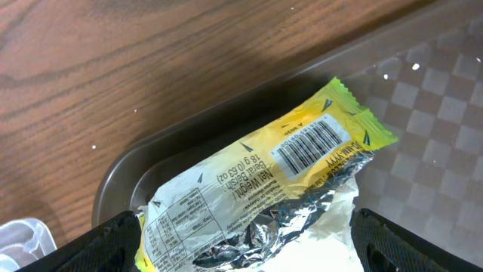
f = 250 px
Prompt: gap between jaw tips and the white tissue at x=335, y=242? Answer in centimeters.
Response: 4.4 cm

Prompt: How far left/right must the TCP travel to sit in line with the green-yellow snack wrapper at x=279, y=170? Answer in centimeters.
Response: Right by 1.7 cm

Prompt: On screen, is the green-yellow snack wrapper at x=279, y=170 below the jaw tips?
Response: No

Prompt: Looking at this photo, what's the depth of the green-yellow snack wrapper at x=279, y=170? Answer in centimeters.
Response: 10.8 cm

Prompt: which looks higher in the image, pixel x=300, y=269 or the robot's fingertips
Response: The robot's fingertips

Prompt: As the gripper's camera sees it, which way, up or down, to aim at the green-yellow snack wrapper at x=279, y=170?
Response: Up

